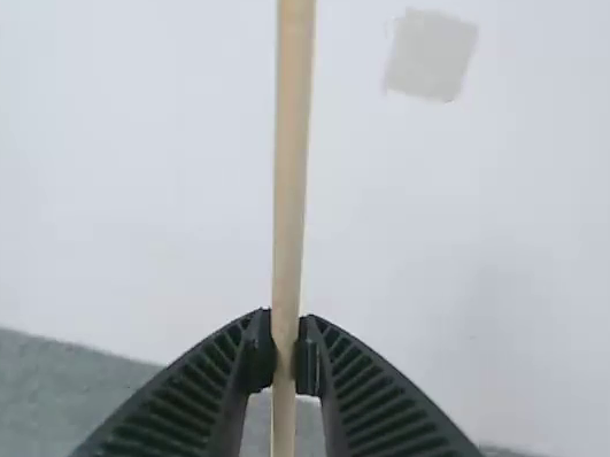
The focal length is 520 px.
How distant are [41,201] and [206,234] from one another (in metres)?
0.168

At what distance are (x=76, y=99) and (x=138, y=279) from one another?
18.7 centimetres

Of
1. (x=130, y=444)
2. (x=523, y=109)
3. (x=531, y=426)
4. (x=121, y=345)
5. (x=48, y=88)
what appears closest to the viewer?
(x=130, y=444)

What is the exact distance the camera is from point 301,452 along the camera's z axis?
502 mm

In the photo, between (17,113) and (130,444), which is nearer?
(130,444)

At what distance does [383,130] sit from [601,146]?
0.161m

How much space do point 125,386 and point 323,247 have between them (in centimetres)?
26.6

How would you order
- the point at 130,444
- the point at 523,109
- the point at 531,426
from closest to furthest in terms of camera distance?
the point at 130,444 → the point at 523,109 → the point at 531,426

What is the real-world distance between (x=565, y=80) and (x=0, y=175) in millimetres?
505

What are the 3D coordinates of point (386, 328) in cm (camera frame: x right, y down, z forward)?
(7.9, 9.7, 49.8)

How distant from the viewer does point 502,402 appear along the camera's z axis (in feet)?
1.673

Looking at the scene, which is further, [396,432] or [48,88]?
[48,88]

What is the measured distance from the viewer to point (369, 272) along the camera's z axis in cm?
47.2

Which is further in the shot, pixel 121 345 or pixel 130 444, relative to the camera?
pixel 121 345

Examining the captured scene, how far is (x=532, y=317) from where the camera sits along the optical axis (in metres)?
0.460

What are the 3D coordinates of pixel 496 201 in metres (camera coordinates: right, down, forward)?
(0.155, -0.022, 0.413)

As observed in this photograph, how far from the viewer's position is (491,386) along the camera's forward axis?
0.503 metres

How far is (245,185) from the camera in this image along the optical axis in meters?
0.458

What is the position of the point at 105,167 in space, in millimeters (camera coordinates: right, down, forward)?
(-183, -56, 484)

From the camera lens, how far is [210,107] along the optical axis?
1.401 feet

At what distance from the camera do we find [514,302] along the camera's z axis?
0.456 metres

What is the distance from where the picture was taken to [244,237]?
1.597 ft

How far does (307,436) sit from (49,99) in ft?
1.292
